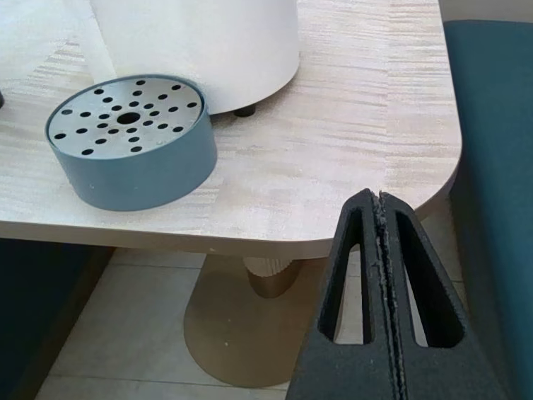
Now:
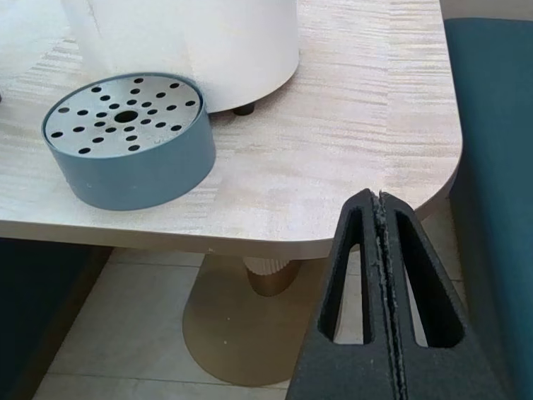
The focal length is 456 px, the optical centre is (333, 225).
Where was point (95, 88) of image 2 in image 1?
[98, 90]
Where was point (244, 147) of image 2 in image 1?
[246, 148]
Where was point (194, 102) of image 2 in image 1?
[196, 103]
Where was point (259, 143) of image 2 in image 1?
[260, 144]
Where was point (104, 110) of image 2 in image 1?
[106, 111]
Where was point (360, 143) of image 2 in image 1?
[360, 144]
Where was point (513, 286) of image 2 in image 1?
[513, 286]
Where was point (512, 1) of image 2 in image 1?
[511, 3]
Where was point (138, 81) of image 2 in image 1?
[140, 83]
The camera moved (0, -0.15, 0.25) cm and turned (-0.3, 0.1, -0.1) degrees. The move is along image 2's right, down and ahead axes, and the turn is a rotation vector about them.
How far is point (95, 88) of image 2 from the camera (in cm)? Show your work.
In image 1: (98, 90)
Lens distortion: small
Without the rotation = (98, 90) rotated by (0.3, -0.1, 0.1) degrees = (97, 87)
Disparity in x = 97 - 95 = 2 px, too small to triangulate
Depth ≈ 37.6 cm
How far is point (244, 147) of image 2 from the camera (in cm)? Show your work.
In image 1: (246, 148)
Lens distortion: small
Without the rotation = (246, 148) rotated by (0.3, -0.1, 0.1) degrees = (245, 145)
Disparity in y = 145 - 147 = -2 px, too small to triangulate
Depth ≈ 39.9 cm
